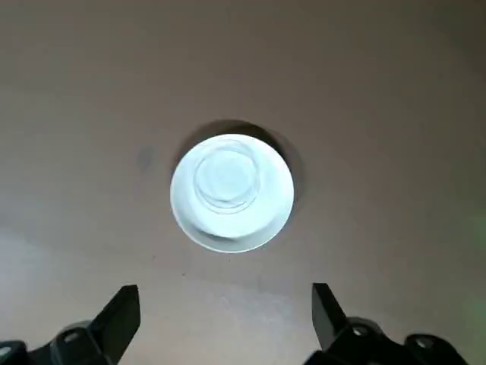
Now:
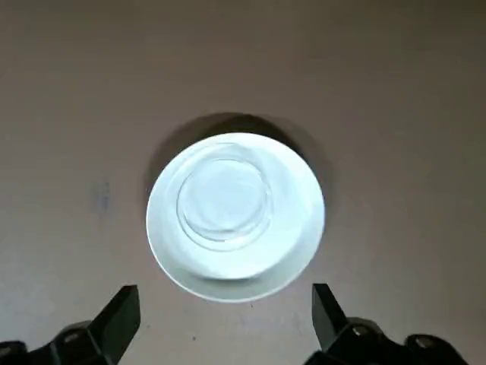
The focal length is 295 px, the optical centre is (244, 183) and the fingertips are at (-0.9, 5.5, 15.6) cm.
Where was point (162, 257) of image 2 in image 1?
[177, 210]
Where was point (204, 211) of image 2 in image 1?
[212, 184]
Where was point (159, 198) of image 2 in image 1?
[183, 169]
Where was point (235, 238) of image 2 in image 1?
[229, 207]
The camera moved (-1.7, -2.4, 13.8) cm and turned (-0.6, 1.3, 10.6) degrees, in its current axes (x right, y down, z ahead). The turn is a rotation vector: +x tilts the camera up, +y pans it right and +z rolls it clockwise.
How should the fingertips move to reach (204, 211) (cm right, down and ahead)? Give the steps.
Match in image 1: (212, 184)
Lens distortion: small, but there's too little parallax to triangulate reliably
Depth ≈ 31.3 cm
Right of the camera = (x - centre x) · depth / focal length = (204 - 244) · 31.3 / 295 = -4.2 cm
Down from the camera = (y - centre y) · depth / focal length = (211 - 183) · 31.3 / 295 = 3.0 cm
Offset = (right, down, depth) - fingertips = (-4.2, 3.0, 31.3) - (-0.9, 5.5, 15.6) = (-3.3, -2.5, 15.7) cm
If I closed now, would that point be between the fingertips? no
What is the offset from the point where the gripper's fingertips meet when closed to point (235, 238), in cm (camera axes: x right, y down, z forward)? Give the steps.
Match in image 1: (229, 207)
Lens distortion: small
Without the rotation = (229, 207) rotated by (0.6, -1.3, -10.6) degrees = (227, 207)
Parallax in y = 207 - 238 = -31 px
Pixels from centre = 207 - 183 = 24 px
Depth = (focal length · move down - pixels from centre · move ahead) / parallax = (295 · (-2.4) - 24 · 13.8) / (-31) = (-708 - 331.2) / (-31) = -1039.2 / (-31) = 33.5 cm
Right of the camera = (x - centre x) · depth / focal length = (235 - 244) · 33.5 / 295 = -1.0 cm
Down from the camera = (y - centre y) · depth / focal length = (238 - 183) · 33.5 / 295 = 6.2 cm
Offset = (right, down, depth) - fingertips = (-1.0, 6.2, 33.5) - (-0.9, 5.5, 15.6) = (-0.1, 0.7, 17.9) cm
If I closed now, would that point be between the fingertips? no
